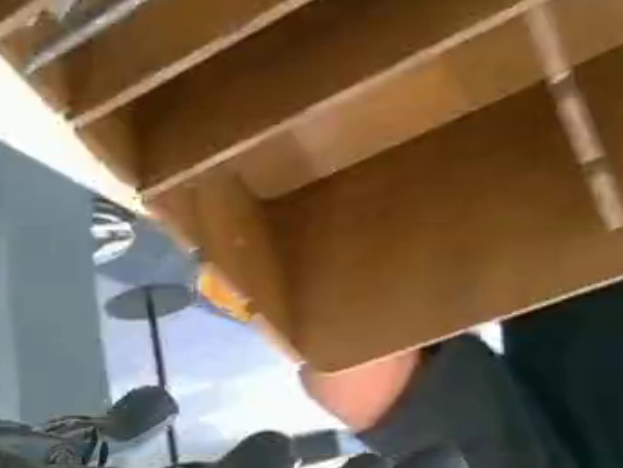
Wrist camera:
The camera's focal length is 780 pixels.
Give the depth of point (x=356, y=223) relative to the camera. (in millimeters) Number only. 248
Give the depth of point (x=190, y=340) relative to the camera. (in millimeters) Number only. 3029
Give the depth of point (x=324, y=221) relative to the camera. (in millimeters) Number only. 253
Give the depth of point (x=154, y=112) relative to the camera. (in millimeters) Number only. 199
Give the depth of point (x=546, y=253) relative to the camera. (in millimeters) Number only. 221
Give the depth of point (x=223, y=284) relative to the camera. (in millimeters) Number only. 220
